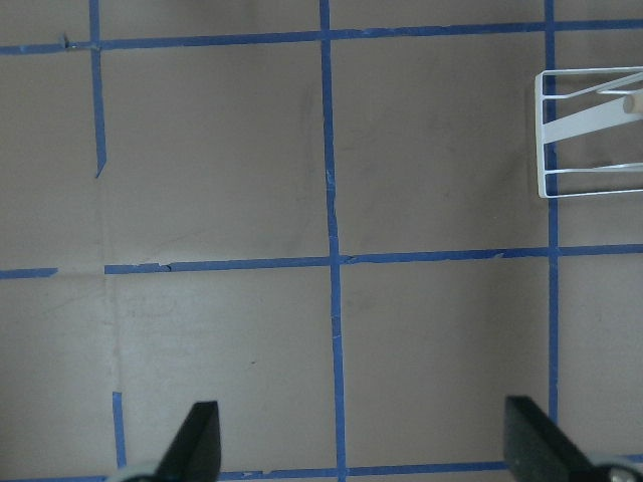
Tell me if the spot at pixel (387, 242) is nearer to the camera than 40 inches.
yes
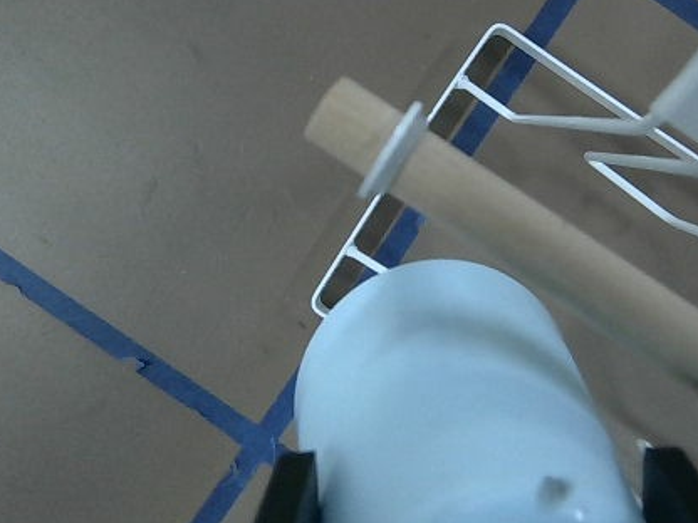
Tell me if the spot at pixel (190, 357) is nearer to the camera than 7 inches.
no
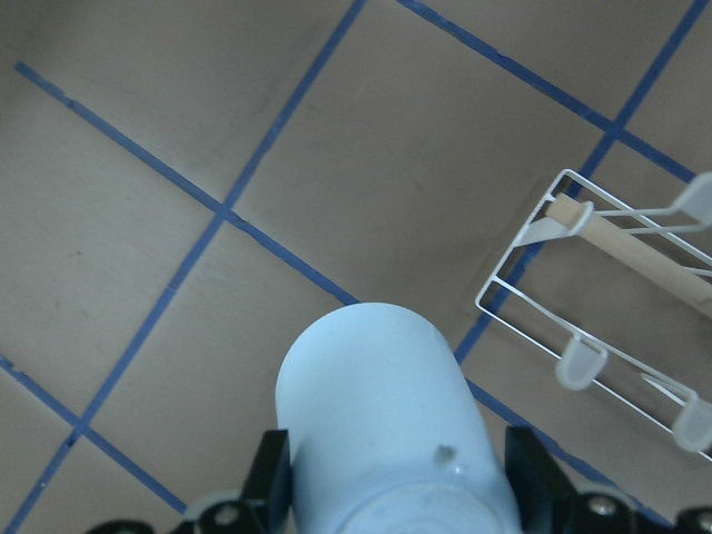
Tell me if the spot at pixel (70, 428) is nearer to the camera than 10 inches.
no
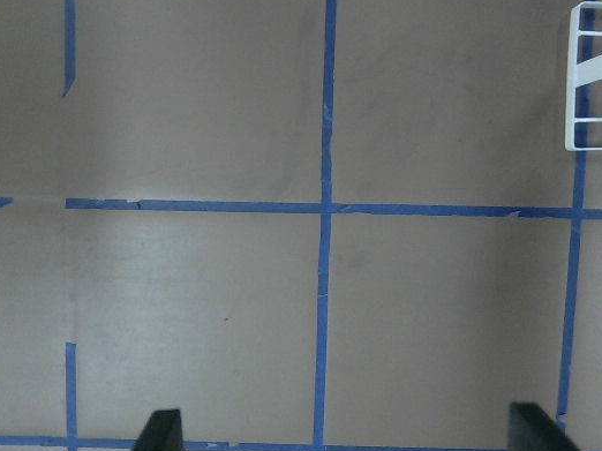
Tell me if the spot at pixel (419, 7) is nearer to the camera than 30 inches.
yes
